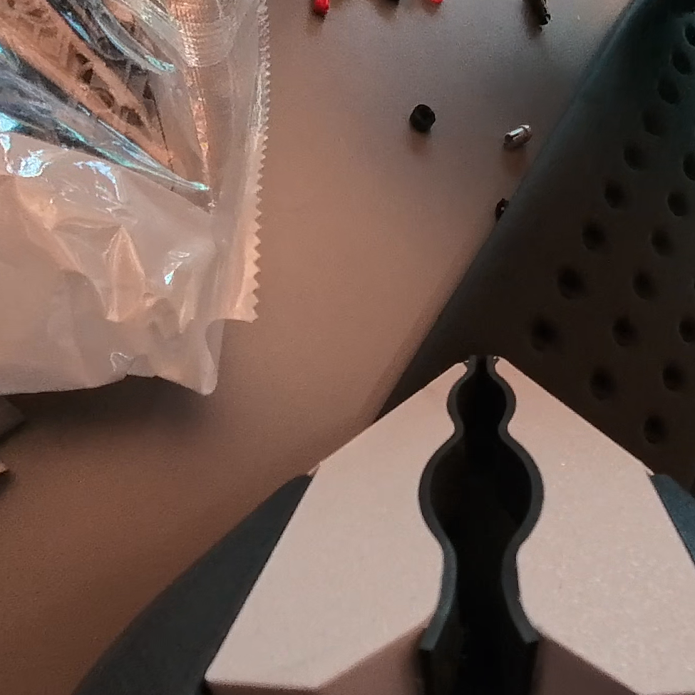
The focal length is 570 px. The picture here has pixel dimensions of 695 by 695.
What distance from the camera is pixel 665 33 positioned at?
0.23 metres

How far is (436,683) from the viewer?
0.219 ft

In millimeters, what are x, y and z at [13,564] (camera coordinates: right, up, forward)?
(-62, -44, 125)

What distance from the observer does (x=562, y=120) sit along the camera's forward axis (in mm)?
206

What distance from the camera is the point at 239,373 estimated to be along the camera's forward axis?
5.98 inches

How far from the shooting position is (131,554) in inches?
5.15

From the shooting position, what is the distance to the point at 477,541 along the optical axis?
5.23 inches

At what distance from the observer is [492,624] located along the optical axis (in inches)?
4.95

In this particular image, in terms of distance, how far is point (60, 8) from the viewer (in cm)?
15.0

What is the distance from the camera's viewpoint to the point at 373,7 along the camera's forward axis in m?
0.21
